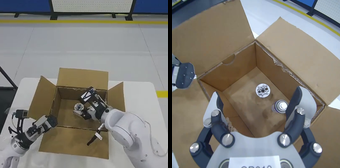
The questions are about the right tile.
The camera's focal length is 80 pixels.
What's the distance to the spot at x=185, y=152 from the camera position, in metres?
0.155 m
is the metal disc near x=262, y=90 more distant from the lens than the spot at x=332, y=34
no
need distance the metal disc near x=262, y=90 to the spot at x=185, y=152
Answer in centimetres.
26.1 cm
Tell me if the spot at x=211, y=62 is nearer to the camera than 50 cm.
yes
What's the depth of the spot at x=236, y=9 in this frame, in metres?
0.204 m
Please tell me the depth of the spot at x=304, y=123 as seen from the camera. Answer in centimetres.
6.8 cm
